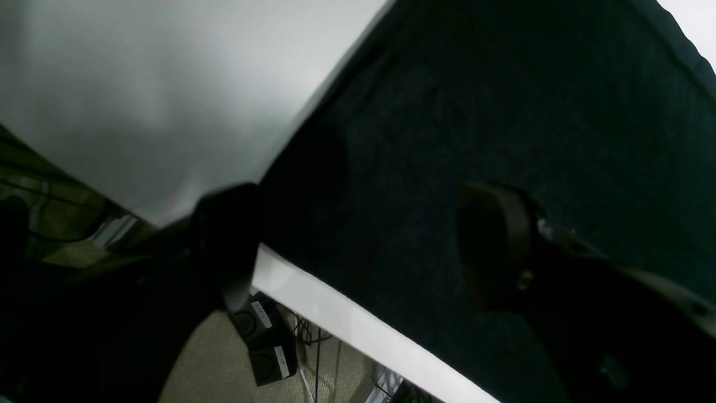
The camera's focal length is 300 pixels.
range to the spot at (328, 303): 17 cm.
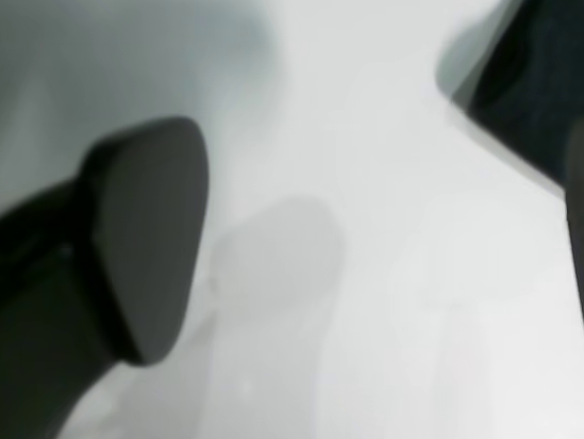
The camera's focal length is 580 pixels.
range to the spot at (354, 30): 19 cm.
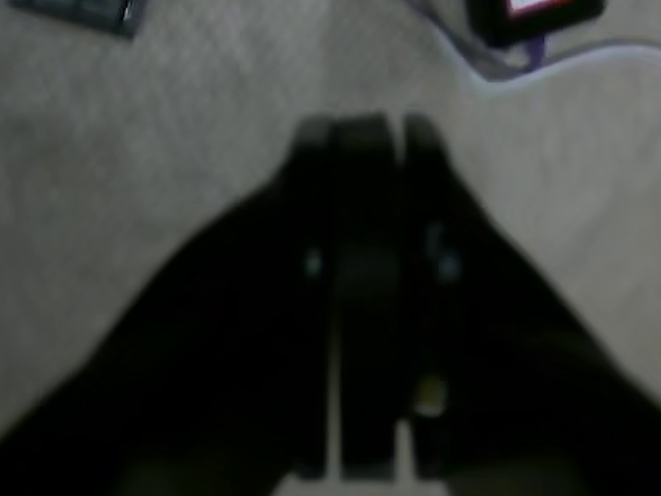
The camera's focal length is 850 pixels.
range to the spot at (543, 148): 77 cm.
